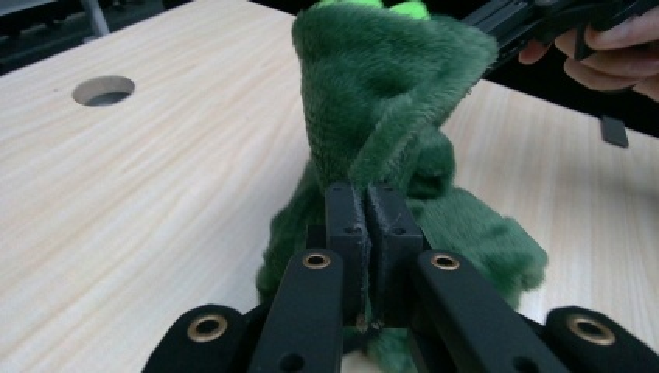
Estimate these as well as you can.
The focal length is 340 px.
From the camera, how far is the point at (648, 187)?
A. 0.69 metres
B. 0.45 metres
C. 1.07 metres
D. 0.29 metres
D.

From the camera, how far is the point at (353, 135)?
A. 0.19 metres
B. 0.12 metres
C. 0.30 metres
D. 0.08 metres
B.

From the camera, how far is the point at (454, 70)?
A. 0.02 metres
B. 0.04 metres
C. 0.13 metres
D. 0.07 metres
C.

From the camera, how far is the point at (493, 89)?
A. 0.37 metres
B. 0.21 metres
A.

From the camera, how far is the point at (146, 42)?
A. 0.60 metres
B. 0.22 metres
C. 0.36 metres
C.

